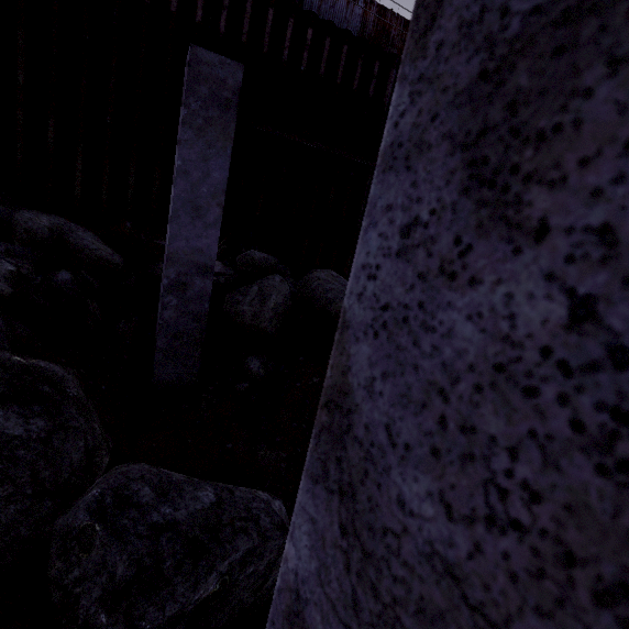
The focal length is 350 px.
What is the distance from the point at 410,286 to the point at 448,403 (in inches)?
4.5

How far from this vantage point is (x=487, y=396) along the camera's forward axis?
26cm

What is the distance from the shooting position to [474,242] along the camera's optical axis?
0.91 ft

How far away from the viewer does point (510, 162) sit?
254 mm

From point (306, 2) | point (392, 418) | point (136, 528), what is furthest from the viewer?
point (306, 2)

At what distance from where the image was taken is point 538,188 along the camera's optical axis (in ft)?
0.77

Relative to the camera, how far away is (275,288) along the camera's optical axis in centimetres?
592

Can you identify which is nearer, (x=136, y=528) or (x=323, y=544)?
(x=323, y=544)

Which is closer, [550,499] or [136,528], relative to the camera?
[550,499]

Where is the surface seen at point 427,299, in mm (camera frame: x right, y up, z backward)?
(103, 14, -320)

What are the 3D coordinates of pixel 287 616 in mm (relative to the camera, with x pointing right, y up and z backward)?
(-39, -441, -526)

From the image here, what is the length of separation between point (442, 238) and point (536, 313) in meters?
0.11

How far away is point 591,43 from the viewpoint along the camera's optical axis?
8.3 inches

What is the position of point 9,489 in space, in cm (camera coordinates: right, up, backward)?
(-218, -125, -255)

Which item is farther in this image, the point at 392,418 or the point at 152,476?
the point at 152,476

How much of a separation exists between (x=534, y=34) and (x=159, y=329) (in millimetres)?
4962

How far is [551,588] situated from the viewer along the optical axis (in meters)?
0.21

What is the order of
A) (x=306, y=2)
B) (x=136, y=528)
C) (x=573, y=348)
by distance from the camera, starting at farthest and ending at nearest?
(x=306, y=2) → (x=136, y=528) → (x=573, y=348)

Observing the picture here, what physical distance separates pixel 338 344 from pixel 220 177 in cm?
446

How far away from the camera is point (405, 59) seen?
375mm

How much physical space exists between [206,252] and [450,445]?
466cm

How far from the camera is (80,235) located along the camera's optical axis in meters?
5.95

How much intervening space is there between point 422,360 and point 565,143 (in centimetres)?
19
